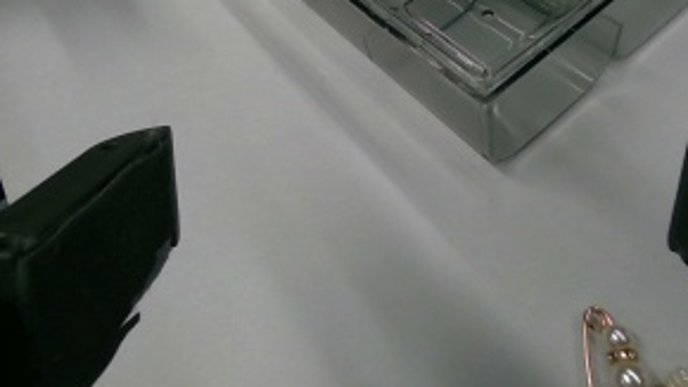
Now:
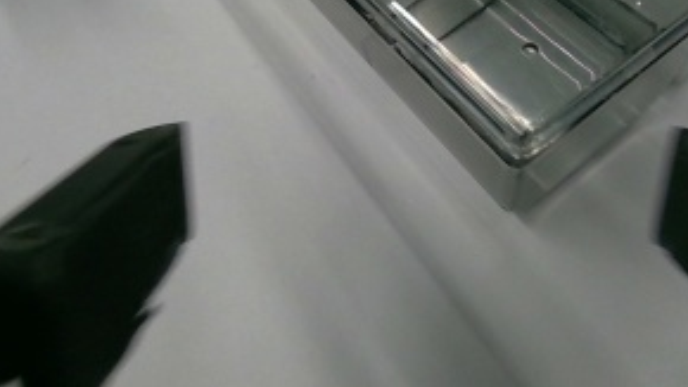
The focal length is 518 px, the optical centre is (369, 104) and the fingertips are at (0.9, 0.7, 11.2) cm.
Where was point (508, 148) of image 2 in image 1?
[474, 82]
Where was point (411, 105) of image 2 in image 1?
[405, 85]
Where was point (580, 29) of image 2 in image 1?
[537, 19]
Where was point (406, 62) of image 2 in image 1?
[397, 36]
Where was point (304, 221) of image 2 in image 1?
[320, 189]
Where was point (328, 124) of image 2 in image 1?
[338, 112]
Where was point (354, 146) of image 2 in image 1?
[360, 126]
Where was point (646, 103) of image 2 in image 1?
[595, 72]
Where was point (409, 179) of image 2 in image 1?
[406, 147]
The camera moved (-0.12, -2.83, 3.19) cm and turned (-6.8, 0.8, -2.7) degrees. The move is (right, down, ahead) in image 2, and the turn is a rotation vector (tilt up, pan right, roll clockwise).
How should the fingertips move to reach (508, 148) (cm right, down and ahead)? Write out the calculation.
Same point in image 1: (474, 82)
Lens distortion: small
With the camera's turn undone = (474, 82) rotated by (6.8, -0.8, 2.7) degrees = (470, 25)
Parallax in y = 25 − 148 = -123 px
Pixels from centre = 25 − 104 = -79 px
Depth = (focal length × move down − pixels from centre × move ahead) / parallax = (518 × (-2.83) − (-79) × 3.19) / (-123) = (-1465.94 − (-252.01)) / (-123) = -1213.93 / (-123) = 9.9 cm
Right of the camera = (x − centre x) × depth / focal length = (508 − 369) × 9.9 / 518 = 2.7 cm
Down from the camera = (y − centre y) × depth / focal length = (148 − 104) × 9.9 / 518 = 0.8 cm
From the fingertips = (right, down, depth) − fingertips = (2.7, 0.8, 9.9) − (0.9, 0.7, 11.2) = (1.8, 0.1, -1.3) cm
Is that point where the fingertips would close? yes
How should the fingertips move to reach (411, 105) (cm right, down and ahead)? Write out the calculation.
Same point in image 1: (405, 85)
Lens distortion: small
With the camera's turn undone = (405, 85) rotated by (6.8, -0.8, 2.7) degrees = (400, 25)
Parallax in y = 25 − 105 = -80 px
Pixels from centre = 25 − 104 = -79 px
Depth = (focal length × move down − pixels from centre × move ahead) / parallax = (518 × (-2.83) − (-79) × 3.19) / (-80) = (-1465.94 − (-252.01)) / (-80) = -1213.93 / (-80) = 15.2 cm
Right of the camera = (x − centre x) × depth / focal length = (411 − 369) × 15.2 / 518 = 1.2 cm
Down from the camera = (y − centre y) × depth / focal length = (105 − 104) × 15.2 / 518 = 0.0 cm
From the fingertips = (right, down, depth) − fingertips = (1.2, 0.0, 15.2) − (0.9, 0.7, 11.2) = (0.3, -0.7, 4.0) cm
Is that point where the fingertips would close? no
